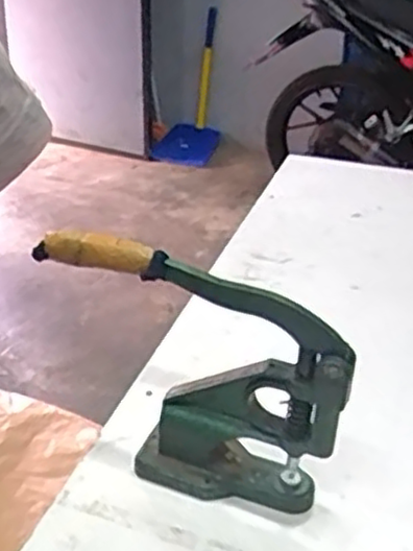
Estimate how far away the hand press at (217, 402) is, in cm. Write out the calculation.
Edge pixels: (32, 256), (354, 376)
True size ≈ 36.2 cm
Size in pixels = √((354 - 32)² + (376 - 256)²) = 344 px
Focal length ≈ 730 px
Depth = focal length · true size / size in pixels = 730 · 36.2 / 344 = 76.8 cm
